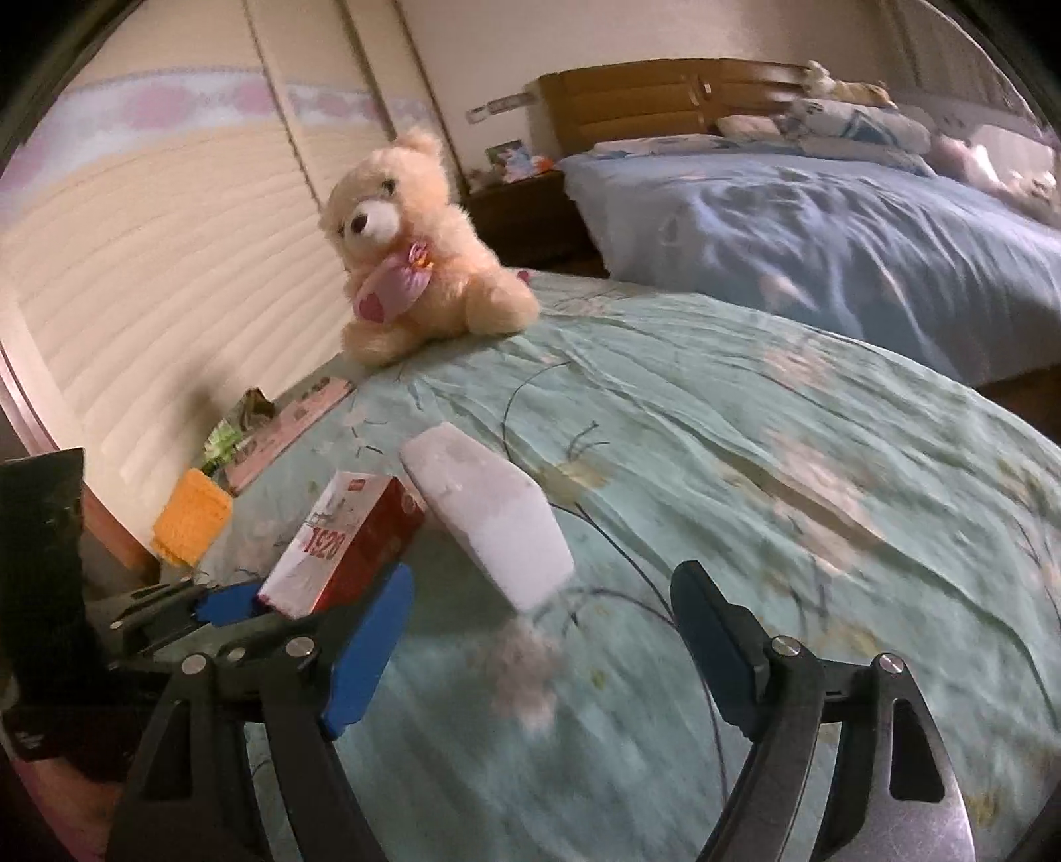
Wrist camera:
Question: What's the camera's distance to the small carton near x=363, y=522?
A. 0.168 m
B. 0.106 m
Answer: A

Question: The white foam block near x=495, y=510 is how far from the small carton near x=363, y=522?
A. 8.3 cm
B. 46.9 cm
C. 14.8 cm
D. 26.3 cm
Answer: A

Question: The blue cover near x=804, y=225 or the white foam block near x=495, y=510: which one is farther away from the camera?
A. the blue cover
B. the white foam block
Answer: A

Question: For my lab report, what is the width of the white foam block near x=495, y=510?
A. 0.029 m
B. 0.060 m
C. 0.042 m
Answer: A

